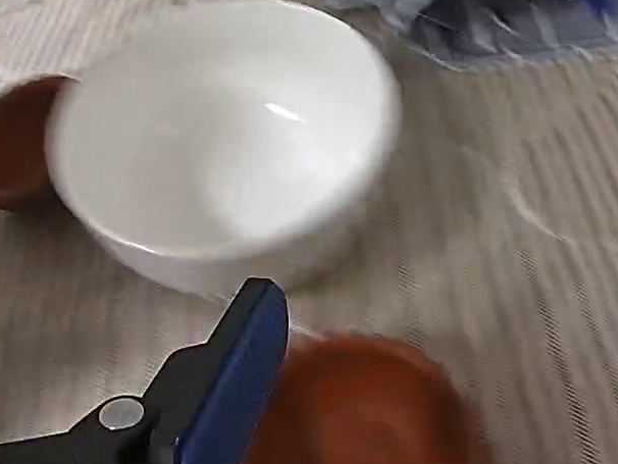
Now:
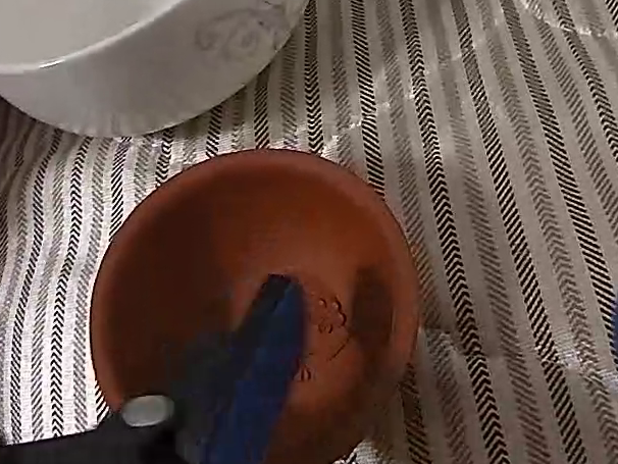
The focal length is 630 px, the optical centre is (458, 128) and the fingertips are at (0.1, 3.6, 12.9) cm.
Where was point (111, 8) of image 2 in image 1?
[211, 201]
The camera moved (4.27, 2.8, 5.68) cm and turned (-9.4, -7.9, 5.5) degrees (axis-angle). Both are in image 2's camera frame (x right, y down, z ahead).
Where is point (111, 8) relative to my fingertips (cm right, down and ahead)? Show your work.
Match in image 1: (211, 201)
Lens distortion: too large to triangulate
Estimated depth ≈ 19.0 cm
Right of the camera ≈ -11.9 cm
Down from the camera ≈ -4.1 cm
Offset = (right, down, depth) - fingertips = (-11.9, -4.1, 19.0) - (0.1, 3.6, 12.9) = (-12.0, -7.7, 6.1) cm
Between the fingers? no
